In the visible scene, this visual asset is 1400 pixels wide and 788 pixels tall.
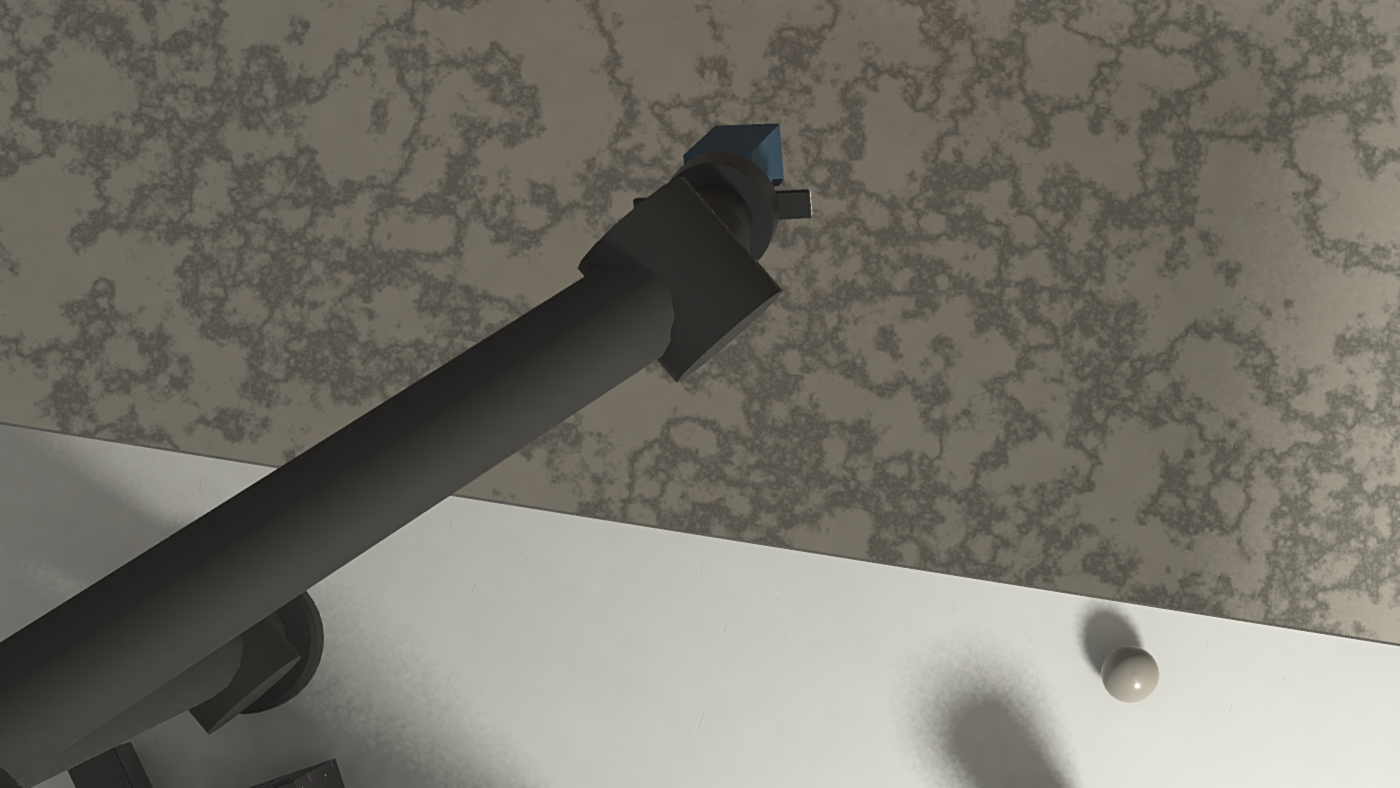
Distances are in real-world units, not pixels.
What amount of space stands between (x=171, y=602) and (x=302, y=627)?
1.671ft

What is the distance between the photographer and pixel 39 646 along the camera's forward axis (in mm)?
1104

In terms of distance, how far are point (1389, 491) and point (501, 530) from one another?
1.133 meters

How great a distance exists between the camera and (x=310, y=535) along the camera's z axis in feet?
3.812

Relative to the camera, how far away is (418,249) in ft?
8.009

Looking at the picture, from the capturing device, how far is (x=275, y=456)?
242.7 centimetres

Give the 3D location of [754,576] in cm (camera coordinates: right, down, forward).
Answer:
(3.8, 12.9, 166.9)

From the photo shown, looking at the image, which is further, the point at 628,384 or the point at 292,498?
the point at 628,384

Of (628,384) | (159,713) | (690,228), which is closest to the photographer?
(690,228)

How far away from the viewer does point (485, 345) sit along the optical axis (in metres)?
1.236

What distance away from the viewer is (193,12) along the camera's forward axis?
2459 millimetres

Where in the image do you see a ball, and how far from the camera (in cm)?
(1130,674), 162.4 cm

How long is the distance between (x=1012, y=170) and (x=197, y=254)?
847 mm

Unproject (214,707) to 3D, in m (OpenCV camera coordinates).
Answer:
(-0.307, 0.198, 1.495)

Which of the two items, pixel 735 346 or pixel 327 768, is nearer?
pixel 327 768

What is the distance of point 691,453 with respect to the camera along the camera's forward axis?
2426 mm

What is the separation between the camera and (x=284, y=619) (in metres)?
1.632

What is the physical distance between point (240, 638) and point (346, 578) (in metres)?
0.178
